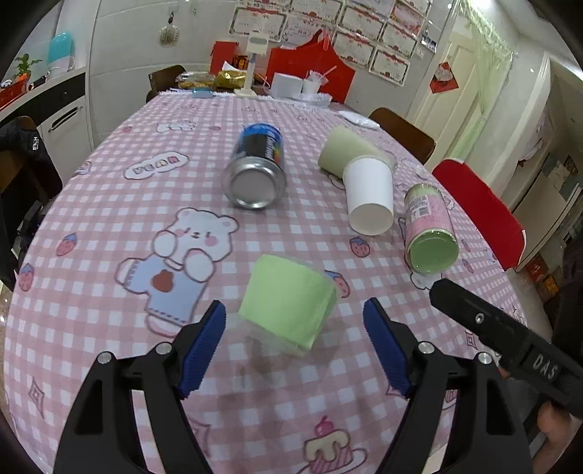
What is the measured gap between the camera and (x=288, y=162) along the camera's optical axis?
34.0 centimetres

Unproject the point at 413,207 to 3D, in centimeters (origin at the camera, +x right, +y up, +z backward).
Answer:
(16.0, 4.8, -26.7)

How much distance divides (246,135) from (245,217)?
3.99 inches

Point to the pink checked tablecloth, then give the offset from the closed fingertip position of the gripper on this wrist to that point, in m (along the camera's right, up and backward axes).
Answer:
(120, 204), offset (-0.193, 0.078, -0.062)

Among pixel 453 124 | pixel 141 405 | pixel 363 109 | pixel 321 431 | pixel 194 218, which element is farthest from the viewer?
pixel 453 124

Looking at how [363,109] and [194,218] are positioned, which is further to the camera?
[363,109]

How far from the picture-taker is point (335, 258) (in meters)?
0.23

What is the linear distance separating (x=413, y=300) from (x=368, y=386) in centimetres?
11.4

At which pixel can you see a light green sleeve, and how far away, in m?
[288, 301], 0.118 m

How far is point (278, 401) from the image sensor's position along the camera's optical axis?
0.405 feet

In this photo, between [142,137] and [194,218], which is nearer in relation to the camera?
[194,218]

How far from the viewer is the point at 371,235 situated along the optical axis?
269 millimetres

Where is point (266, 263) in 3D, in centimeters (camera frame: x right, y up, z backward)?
(-1.6, -1.2, -13.6)

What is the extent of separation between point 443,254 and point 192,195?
0.30 m

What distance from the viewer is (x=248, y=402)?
118mm

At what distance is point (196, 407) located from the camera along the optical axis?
0.11m

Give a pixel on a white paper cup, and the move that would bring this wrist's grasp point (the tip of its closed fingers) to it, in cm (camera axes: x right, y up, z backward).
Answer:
[370, 197], offset (8.4, 8.6, -10.3)

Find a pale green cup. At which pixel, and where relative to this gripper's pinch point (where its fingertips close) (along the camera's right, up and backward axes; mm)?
(346, 150), offset (76, 169, -165)

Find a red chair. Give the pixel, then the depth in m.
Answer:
(481, 215), 0.553 m

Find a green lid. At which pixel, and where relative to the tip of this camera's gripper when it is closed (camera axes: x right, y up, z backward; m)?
(430,234), offset (0.149, 0.045, -0.081)

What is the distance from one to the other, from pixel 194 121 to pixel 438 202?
0.46m

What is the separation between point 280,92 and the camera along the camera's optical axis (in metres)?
0.71

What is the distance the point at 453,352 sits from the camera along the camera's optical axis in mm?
179
